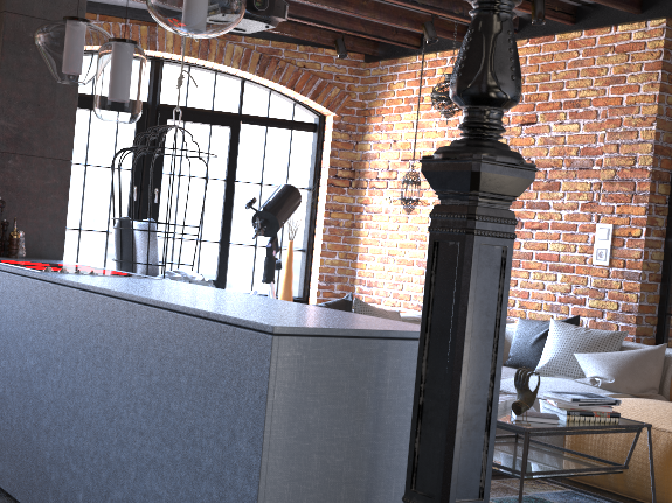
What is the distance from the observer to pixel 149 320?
295 centimetres

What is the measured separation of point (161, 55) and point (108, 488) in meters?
5.63

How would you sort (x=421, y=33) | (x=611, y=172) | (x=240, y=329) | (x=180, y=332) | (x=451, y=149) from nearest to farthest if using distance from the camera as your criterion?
(x=451, y=149), (x=240, y=329), (x=180, y=332), (x=611, y=172), (x=421, y=33)

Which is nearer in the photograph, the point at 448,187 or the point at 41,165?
the point at 448,187

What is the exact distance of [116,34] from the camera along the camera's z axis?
793 cm

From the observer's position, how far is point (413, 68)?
26.6 feet

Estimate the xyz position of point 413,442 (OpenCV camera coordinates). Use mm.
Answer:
(179, 446, 2414)

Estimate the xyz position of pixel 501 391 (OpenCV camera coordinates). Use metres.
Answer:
(0.88, 0.74, 5.51)

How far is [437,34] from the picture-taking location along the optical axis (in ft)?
24.3

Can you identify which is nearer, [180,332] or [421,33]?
[180,332]

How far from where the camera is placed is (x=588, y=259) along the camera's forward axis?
21.5ft

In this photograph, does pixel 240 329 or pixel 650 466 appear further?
pixel 650 466

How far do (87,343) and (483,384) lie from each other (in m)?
1.46

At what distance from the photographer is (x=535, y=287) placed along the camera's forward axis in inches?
272

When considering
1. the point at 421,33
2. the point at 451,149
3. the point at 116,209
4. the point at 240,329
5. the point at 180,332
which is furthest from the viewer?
the point at 116,209

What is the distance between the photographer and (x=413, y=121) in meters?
8.06

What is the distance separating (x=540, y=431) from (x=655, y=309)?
258 cm

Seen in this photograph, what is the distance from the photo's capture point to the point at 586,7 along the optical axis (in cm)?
666

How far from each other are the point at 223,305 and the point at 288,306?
285 millimetres

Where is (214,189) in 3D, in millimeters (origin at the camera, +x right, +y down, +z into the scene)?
(-5397, -2747, 45852)

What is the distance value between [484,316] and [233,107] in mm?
44260

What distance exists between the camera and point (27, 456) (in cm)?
366

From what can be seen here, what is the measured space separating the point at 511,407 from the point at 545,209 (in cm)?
262
